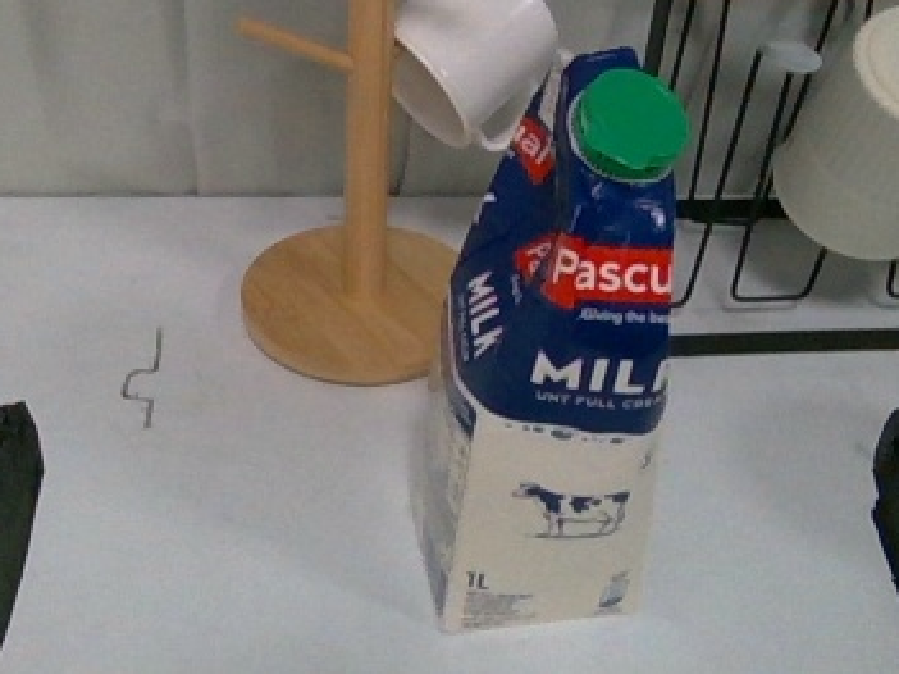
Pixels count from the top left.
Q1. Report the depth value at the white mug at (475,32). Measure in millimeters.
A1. 457 millimeters

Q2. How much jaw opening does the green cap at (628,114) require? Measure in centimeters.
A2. 3.1 centimeters

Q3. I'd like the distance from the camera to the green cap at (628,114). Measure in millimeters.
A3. 278 millimeters

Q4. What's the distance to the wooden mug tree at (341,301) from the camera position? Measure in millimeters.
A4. 517 millimeters

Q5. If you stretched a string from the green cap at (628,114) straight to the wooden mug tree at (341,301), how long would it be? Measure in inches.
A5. 10.3 inches

